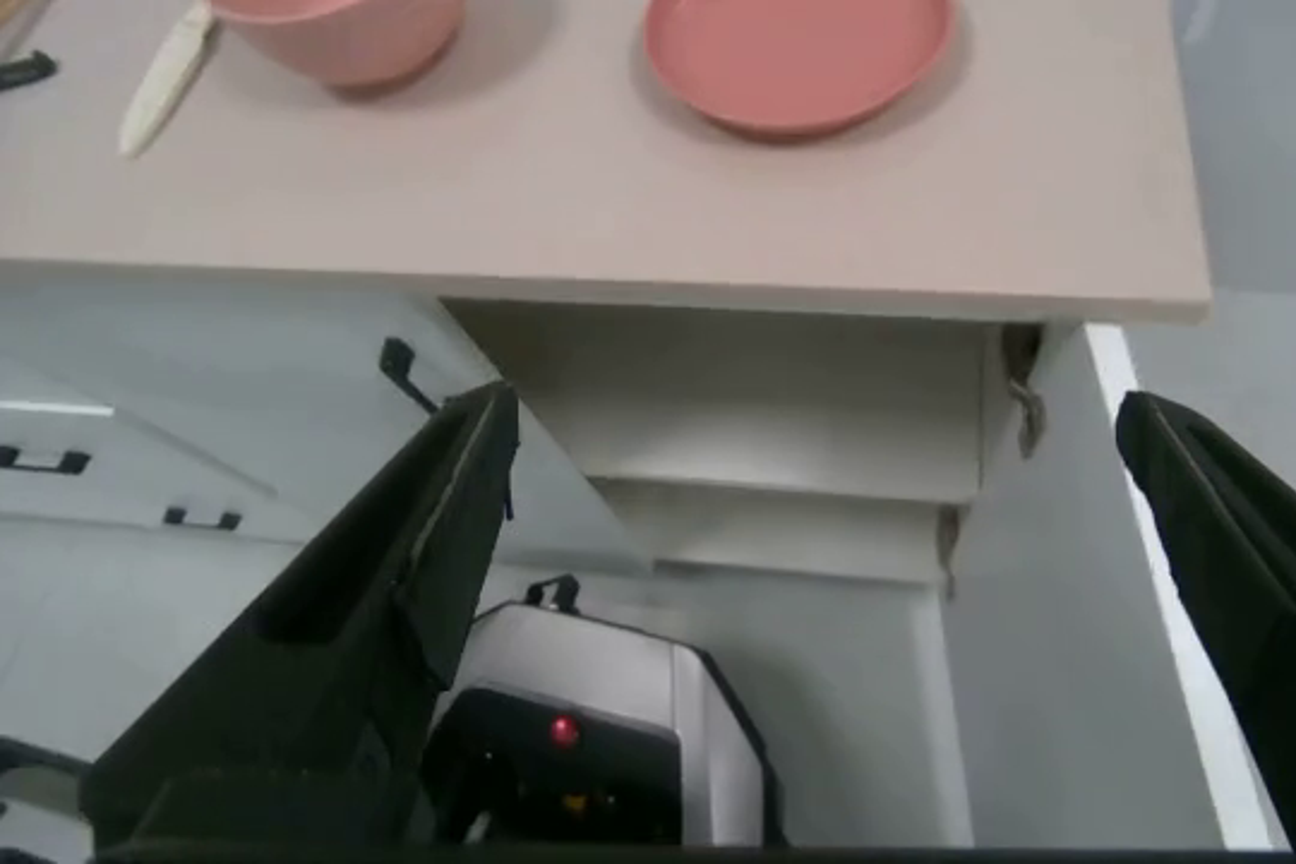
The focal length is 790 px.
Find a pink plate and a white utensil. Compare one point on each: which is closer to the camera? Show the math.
Pink plate: at (786, 68), depth ≈ 41.9 cm
White utensil: at (178, 61), depth ≈ 46.5 cm
Depths: 41.9 < 46.5
Answer: pink plate
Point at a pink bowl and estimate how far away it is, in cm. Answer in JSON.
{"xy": [354, 44], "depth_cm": 42.3}
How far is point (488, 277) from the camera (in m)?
0.387
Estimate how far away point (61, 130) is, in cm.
45.2
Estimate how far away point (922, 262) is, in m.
0.365
